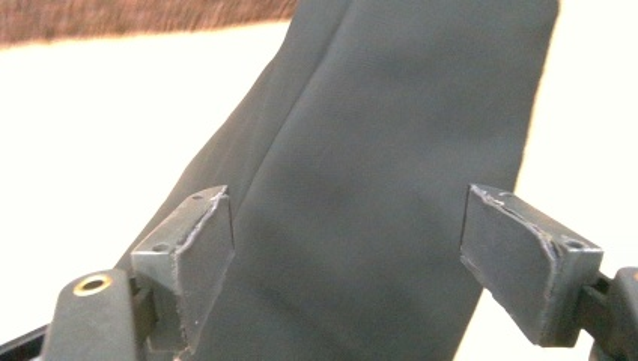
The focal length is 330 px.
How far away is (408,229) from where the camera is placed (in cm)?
13.3

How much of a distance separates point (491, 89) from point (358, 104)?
6.6 centimetres

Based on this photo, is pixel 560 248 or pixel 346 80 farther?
pixel 346 80

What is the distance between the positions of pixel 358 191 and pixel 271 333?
0.213 ft

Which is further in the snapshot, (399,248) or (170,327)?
(399,248)

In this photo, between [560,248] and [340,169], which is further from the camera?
[340,169]

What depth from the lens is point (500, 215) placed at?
0.262ft

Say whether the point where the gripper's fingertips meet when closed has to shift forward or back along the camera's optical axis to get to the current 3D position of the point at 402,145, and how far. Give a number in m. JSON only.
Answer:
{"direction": "forward", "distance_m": 0.031}

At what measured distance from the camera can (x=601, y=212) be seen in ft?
0.589

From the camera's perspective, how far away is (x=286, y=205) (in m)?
0.132

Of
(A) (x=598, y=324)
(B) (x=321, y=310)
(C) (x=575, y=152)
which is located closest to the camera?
(A) (x=598, y=324)

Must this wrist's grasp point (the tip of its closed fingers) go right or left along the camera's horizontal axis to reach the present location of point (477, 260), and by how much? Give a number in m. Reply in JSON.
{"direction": "right", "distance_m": 0.035}

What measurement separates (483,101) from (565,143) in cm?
9.0

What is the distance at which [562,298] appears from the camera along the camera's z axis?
0.204 ft

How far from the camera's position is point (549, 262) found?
0.063m

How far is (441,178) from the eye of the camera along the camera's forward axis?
0.453 ft

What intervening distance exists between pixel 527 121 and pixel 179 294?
162 mm

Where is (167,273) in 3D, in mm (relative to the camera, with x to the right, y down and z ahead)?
(-28, 17, 61)

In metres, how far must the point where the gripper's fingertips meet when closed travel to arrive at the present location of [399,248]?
0.037

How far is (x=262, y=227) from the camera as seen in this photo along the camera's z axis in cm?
13.2

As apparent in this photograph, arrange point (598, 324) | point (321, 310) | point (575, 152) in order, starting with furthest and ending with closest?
point (575, 152) > point (321, 310) > point (598, 324)

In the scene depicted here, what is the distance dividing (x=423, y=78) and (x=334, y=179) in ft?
0.217

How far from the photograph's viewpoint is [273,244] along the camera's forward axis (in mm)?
131

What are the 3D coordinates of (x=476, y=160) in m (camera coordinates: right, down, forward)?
(0.069, -0.009, 0.142)

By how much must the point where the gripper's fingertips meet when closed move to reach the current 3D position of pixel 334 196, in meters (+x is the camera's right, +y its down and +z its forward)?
(-0.002, 0.000, 0.023)

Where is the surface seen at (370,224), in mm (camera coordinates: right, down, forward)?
(21, 18, 134)
